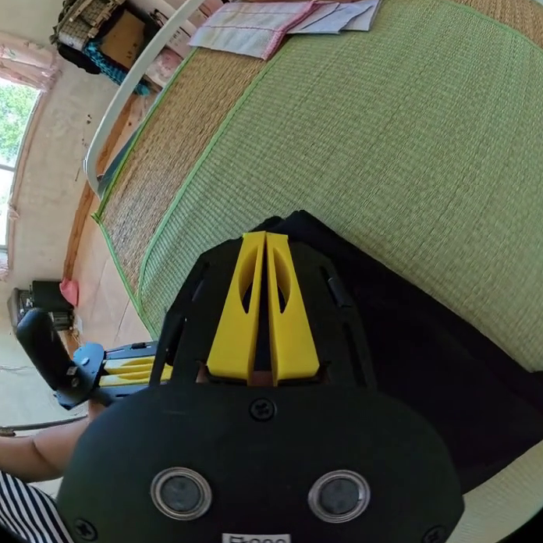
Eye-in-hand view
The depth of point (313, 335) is 72 millimetres.
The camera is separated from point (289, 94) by 208 millimetres.
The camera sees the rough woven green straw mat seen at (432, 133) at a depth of 141 millimetres.
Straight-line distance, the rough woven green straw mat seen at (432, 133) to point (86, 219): 2980 millimetres.
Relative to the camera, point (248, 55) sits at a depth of 226 millimetres.
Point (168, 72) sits 984 millimetres from the camera.
